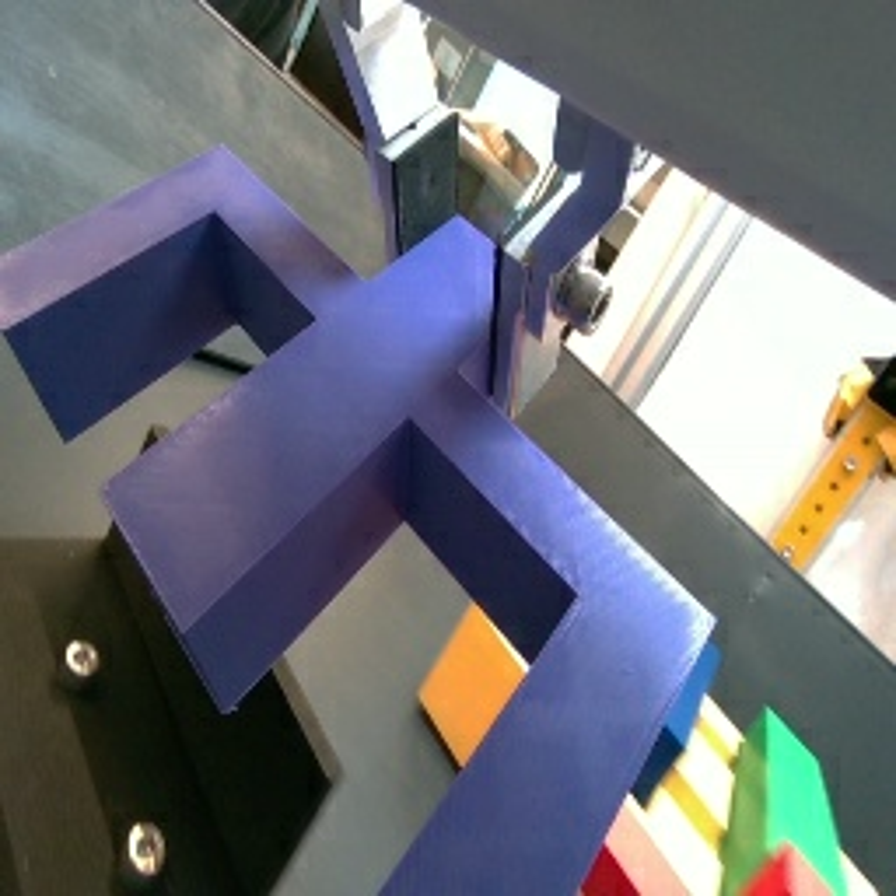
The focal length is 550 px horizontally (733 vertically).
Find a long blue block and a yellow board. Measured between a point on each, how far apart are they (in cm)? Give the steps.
Long blue block: at (250, 519), depth ~ 10.0 cm
Yellow board: at (477, 670), depth ~ 25.8 cm
Gap across the image ~ 8.7 cm
Depth gap = 25.8 - 10.0 = 15.8 cm
Straight-line distance = sqrt(gap across the image**2 + depth gap**2) = sqrt(8.7**2 + 15.8**2) = 18.0 cm
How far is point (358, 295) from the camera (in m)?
0.13
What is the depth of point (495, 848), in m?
0.08
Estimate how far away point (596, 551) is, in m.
0.10
